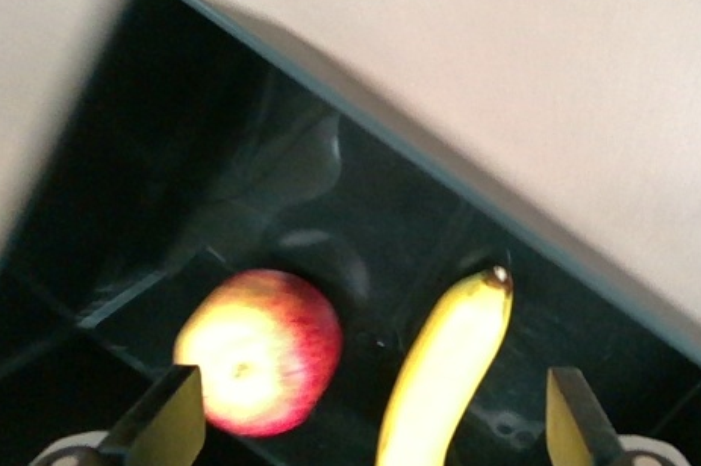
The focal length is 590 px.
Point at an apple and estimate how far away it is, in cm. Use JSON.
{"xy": [259, 351], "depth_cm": 25.8}
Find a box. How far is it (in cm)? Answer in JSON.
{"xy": [226, 156], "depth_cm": 31.0}
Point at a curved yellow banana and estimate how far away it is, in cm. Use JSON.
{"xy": [438, 415], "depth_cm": 27.5}
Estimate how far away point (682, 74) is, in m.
0.27
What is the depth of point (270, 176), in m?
0.31
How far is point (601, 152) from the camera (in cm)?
28.1
